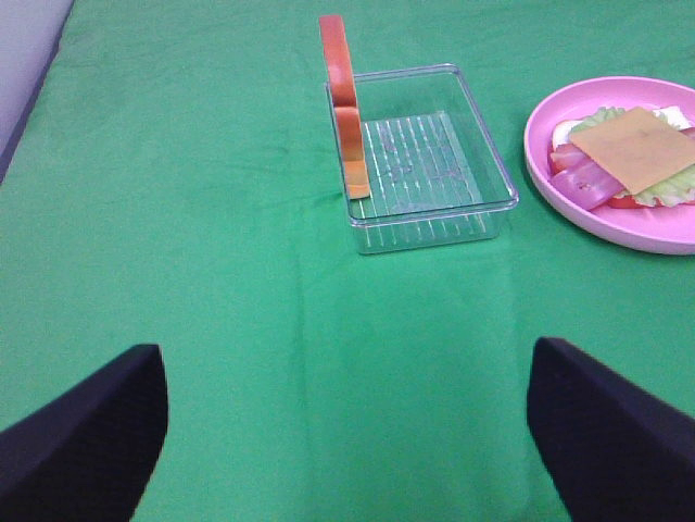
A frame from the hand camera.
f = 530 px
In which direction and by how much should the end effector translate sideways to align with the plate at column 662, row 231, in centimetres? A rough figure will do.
Right 26 centimetres.
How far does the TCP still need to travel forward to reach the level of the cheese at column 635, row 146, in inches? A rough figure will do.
14 inches.
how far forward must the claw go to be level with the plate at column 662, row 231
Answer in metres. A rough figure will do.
0.31 metres.
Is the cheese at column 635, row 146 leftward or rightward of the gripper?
Right.
